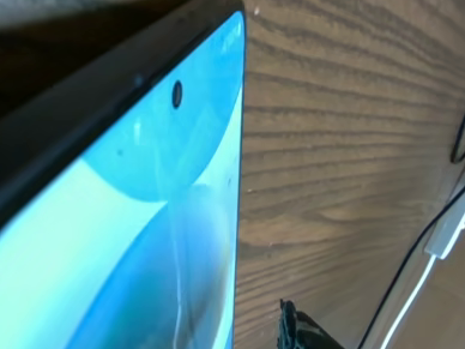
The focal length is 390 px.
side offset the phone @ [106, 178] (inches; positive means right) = -0.5
